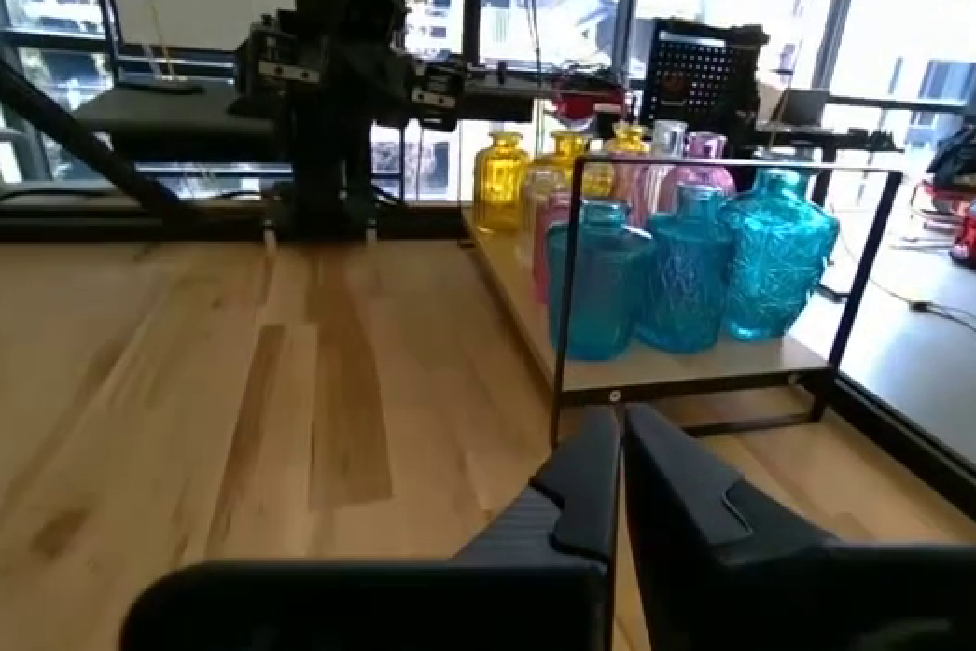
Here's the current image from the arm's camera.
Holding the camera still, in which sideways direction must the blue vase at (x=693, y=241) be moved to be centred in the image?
left
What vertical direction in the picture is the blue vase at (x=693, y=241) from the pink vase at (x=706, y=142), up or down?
down
